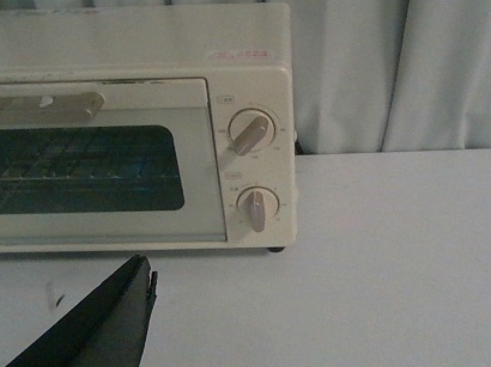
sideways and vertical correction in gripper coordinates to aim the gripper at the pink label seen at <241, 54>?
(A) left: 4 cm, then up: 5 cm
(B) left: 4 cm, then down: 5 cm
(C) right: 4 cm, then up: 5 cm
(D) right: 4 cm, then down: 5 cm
(B)

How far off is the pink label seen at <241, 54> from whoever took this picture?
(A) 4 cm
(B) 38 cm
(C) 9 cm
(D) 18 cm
(B)

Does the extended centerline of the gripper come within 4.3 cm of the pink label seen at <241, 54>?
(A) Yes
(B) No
(B)

